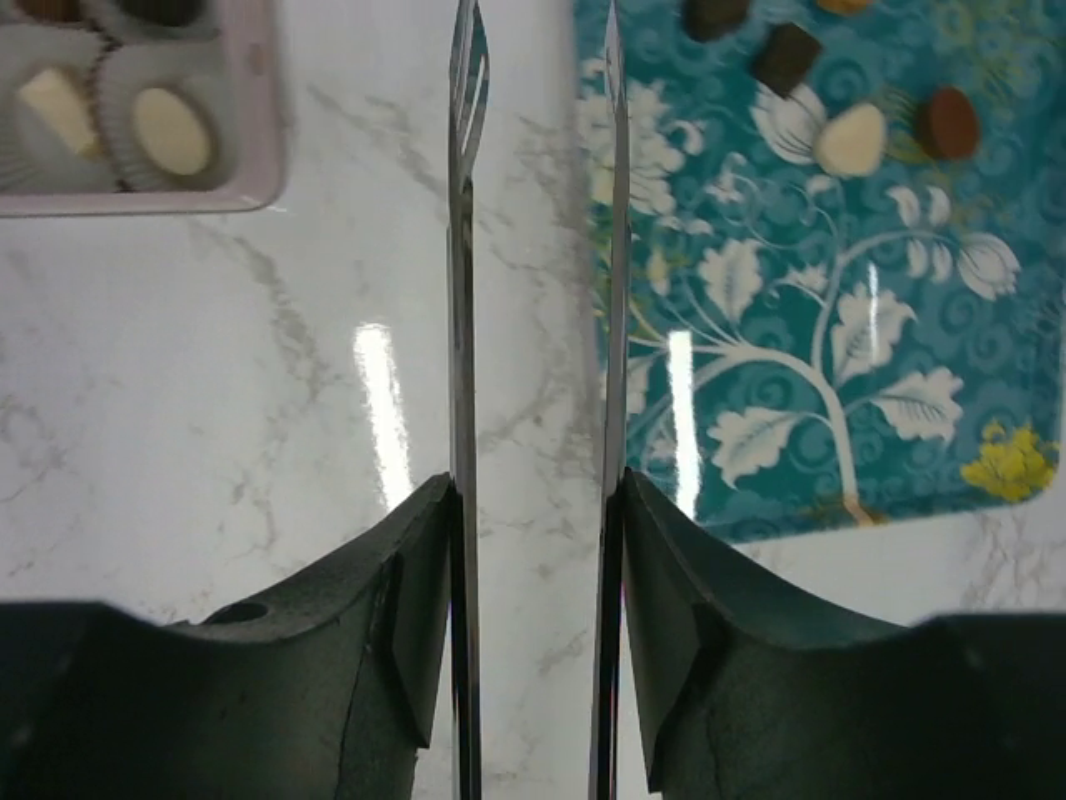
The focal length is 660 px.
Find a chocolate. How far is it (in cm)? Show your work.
Location: (787, 59)
Endpoints: (764, 45), (806, 73)
Apparent size = sqrt((806 - 764)**2 + (73 - 45)**2) = 50 px
True size ~ 2.5 cm
Distance from the camera = focal length * true size / apparent size = 660 * 2.5 / 50 = 33.0 cm
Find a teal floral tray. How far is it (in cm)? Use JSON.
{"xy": [845, 342], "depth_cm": 36.2}
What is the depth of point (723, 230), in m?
0.344
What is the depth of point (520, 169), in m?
0.333
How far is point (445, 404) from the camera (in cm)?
35.3
